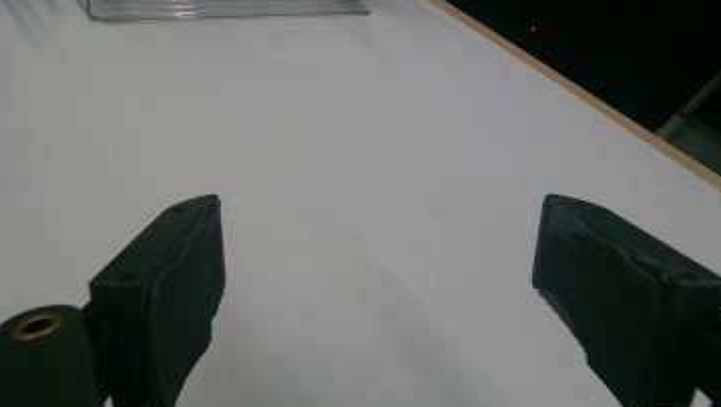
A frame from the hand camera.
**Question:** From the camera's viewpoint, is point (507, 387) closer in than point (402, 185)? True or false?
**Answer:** True

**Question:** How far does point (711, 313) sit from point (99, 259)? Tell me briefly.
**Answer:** Close to 172 millimetres.

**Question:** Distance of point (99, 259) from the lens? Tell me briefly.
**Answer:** The camera is 155 millimetres from point (99, 259).

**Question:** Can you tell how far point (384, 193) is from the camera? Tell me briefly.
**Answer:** I'd say 234 millimetres.

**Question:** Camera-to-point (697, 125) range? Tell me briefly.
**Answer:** It's roughly 1429 millimetres from the lens.

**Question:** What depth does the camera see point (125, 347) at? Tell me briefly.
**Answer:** That's 63 millimetres.

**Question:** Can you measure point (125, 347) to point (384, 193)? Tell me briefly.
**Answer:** Close to 179 millimetres.

